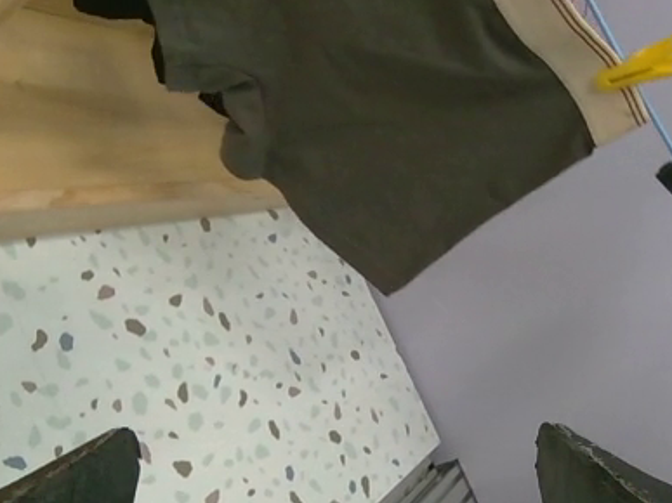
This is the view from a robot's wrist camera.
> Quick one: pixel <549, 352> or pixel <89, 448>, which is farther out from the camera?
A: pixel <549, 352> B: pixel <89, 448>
A
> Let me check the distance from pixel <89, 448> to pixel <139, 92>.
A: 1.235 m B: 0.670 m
B
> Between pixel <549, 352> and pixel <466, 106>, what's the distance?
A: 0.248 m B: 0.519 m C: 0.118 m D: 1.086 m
B
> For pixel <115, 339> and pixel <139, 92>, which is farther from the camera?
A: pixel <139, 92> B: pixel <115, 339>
A
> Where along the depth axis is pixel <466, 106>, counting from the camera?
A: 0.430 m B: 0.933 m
A
